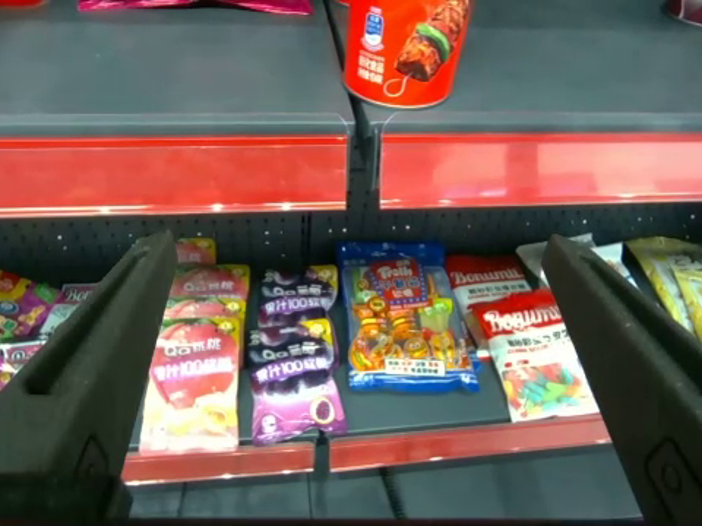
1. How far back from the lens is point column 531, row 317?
65.2 cm
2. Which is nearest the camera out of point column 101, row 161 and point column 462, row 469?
point column 101, row 161
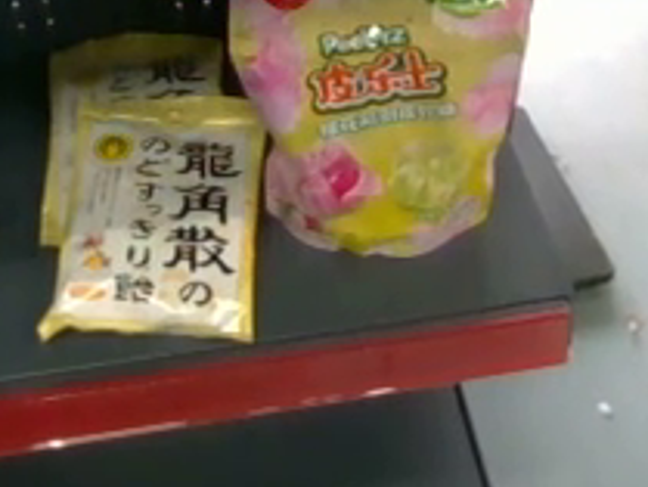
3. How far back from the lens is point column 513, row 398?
120.9 cm
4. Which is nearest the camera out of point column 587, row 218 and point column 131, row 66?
point column 131, row 66
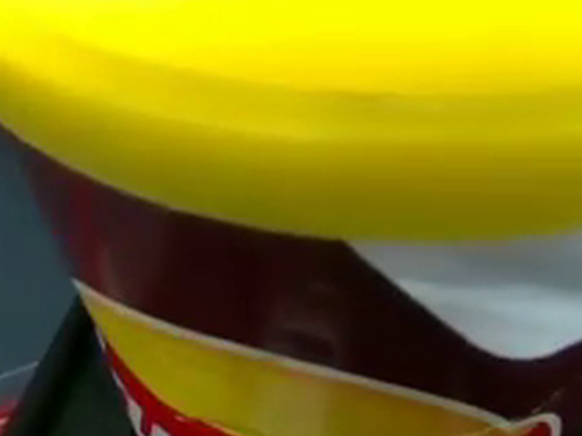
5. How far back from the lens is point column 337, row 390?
6.0 cm
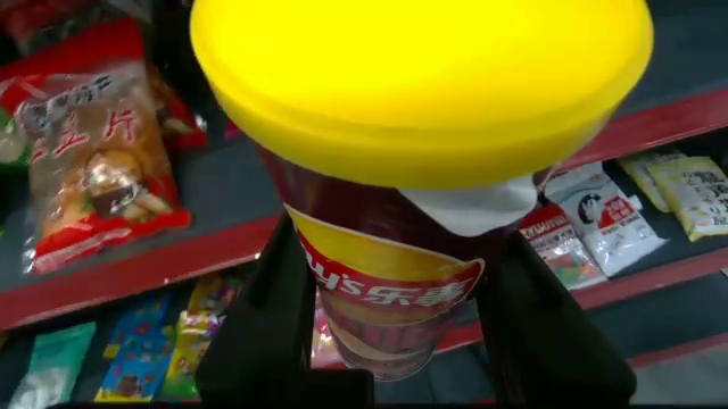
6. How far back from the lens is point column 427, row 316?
8.3 cm
